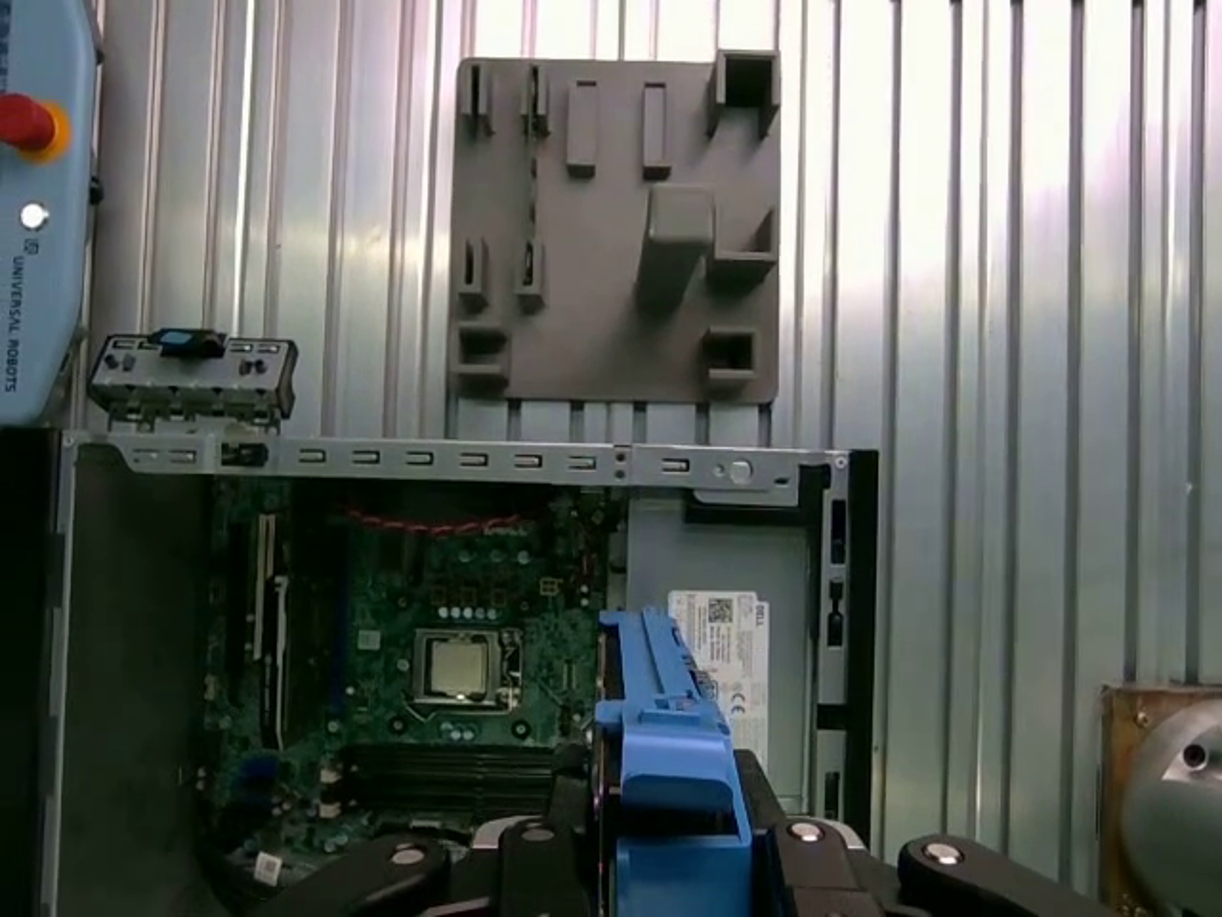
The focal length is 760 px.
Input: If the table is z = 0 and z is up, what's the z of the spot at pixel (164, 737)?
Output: 5.4 cm.
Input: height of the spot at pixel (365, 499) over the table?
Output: 15.6 cm.
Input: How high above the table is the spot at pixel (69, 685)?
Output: 16.1 cm.
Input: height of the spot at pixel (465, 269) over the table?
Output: 2.7 cm.
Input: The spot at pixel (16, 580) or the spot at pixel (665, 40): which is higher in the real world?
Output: The spot at pixel (16, 580).
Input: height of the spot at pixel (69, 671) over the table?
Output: 16.2 cm.
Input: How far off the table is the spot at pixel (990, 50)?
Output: 0.0 cm.
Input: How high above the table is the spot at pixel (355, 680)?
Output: 1.8 cm.
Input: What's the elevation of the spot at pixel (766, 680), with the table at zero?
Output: 15.9 cm.
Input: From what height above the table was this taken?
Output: 47.9 cm.
